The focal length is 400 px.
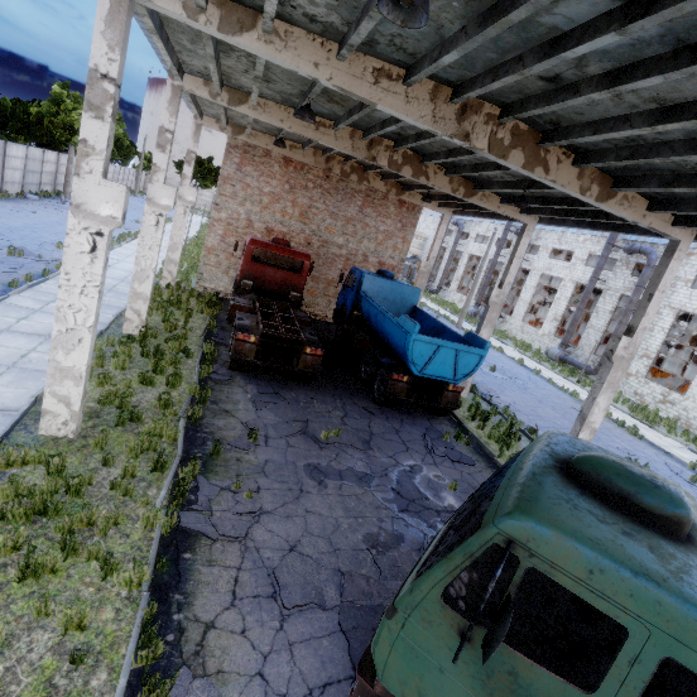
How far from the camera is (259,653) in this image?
17.5ft

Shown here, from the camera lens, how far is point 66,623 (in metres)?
4.80

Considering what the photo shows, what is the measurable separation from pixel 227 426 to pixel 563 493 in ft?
26.2

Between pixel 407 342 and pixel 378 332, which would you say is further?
pixel 378 332

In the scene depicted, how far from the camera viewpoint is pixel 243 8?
20.4ft

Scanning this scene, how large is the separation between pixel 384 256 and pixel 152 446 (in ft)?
55.9

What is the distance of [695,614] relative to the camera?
2676mm

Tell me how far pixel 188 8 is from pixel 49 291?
12400mm

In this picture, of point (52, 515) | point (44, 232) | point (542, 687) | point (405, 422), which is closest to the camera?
point (542, 687)

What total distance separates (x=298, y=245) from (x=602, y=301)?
84.2 ft

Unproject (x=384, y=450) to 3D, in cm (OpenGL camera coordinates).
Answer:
(100, -276, -1119)

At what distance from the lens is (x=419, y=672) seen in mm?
3734

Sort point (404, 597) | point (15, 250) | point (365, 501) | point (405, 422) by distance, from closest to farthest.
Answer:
1. point (404, 597)
2. point (365, 501)
3. point (405, 422)
4. point (15, 250)

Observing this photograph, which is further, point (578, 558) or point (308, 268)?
point (308, 268)

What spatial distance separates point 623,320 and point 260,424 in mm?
29192

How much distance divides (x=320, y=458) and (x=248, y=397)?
3.13 m

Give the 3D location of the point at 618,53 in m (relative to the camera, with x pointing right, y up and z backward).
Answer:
(3.50, 3.83, -4.99)

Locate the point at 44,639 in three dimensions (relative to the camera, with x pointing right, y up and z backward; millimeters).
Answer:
(-3431, -3285, -4813)

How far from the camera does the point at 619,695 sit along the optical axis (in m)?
2.87

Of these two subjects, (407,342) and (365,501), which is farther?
(407,342)

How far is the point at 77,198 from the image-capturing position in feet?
21.7

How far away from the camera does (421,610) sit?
145 inches

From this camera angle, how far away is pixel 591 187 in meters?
8.87
